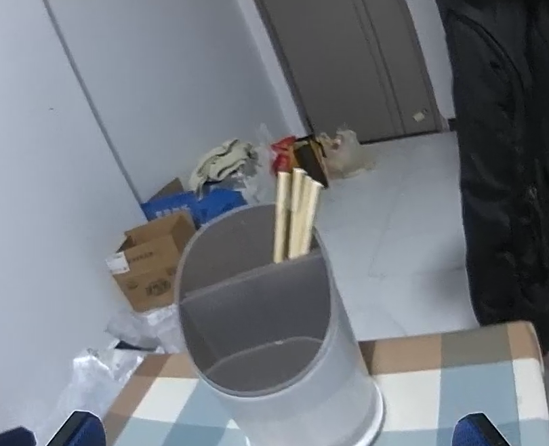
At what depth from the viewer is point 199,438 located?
1.140 ft

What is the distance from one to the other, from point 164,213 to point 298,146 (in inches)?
31.66

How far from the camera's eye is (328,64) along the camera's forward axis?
242.2 centimetres

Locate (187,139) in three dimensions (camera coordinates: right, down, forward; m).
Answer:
(-0.377, -0.373, 1.783)

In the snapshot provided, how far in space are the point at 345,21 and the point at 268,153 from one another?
43.17 inches

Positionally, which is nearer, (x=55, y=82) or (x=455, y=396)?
(x=455, y=396)

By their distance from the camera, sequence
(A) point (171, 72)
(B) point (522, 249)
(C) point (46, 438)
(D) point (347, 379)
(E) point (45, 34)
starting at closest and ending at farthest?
1. (D) point (347, 379)
2. (B) point (522, 249)
3. (C) point (46, 438)
4. (E) point (45, 34)
5. (A) point (171, 72)

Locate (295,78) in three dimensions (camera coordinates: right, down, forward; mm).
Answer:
(127, -929, 2558)

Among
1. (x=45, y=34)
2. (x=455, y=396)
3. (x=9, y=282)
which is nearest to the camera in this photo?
(x=455, y=396)

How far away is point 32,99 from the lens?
1.127 metres

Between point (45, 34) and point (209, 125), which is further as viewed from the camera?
point (209, 125)

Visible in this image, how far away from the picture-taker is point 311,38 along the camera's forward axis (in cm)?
238.2

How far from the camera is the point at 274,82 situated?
8.394ft

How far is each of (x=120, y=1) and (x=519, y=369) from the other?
183.0 centimetres

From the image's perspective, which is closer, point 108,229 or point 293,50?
point 108,229

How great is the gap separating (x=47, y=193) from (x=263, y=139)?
138.2 cm

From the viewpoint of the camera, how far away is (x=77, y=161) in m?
1.264

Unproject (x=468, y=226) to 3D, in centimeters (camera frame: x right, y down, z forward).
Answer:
(20.8, -0.2, 41.6)

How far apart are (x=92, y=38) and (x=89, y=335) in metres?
1.077

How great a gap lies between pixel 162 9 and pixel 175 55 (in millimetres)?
254

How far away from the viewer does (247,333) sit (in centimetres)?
29.3

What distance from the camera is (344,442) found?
10.35 inches

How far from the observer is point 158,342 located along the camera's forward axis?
120.5cm
